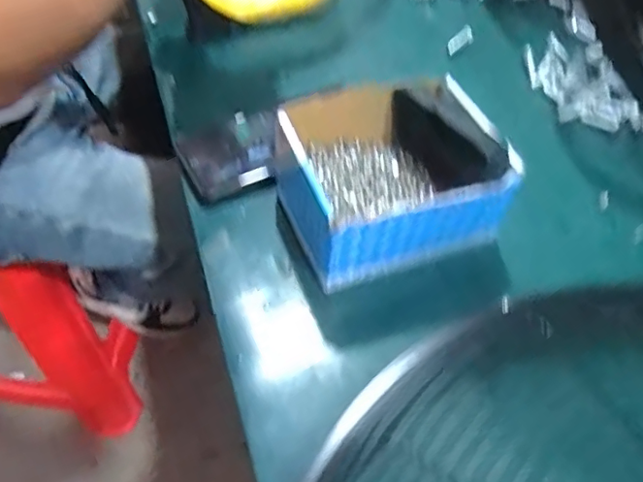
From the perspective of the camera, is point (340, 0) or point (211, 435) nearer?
point (340, 0)

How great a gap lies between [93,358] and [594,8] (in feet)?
2.90

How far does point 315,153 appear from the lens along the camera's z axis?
409 millimetres

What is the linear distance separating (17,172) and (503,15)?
553 mm

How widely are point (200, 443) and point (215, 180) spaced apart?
2.643ft

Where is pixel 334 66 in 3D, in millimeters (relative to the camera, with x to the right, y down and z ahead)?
(12, -171, 560)

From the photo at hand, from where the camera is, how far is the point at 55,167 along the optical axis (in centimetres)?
65.3

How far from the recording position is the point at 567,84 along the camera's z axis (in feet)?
1.71

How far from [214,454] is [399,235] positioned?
2.847 feet

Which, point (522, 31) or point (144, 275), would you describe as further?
point (144, 275)

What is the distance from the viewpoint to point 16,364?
128.3 cm

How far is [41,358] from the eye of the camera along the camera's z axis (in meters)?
0.92

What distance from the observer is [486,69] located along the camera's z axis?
0.55 metres

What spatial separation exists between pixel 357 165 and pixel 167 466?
0.87 metres

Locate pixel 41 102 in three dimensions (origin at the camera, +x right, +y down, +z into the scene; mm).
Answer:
(-339, -168, 694)

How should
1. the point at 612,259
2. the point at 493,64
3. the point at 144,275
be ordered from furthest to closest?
1. the point at 144,275
2. the point at 493,64
3. the point at 612,259

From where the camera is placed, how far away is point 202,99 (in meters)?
0.50

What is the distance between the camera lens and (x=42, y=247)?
0.68 m

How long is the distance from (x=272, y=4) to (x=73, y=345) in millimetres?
648

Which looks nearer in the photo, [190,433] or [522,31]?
[522,31]

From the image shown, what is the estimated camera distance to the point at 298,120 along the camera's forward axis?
15.53 inches

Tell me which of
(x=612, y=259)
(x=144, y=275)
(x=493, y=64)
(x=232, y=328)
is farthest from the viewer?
(x=144, y=275)

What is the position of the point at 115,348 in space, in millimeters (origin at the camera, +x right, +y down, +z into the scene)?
(-373, 195, 1039)
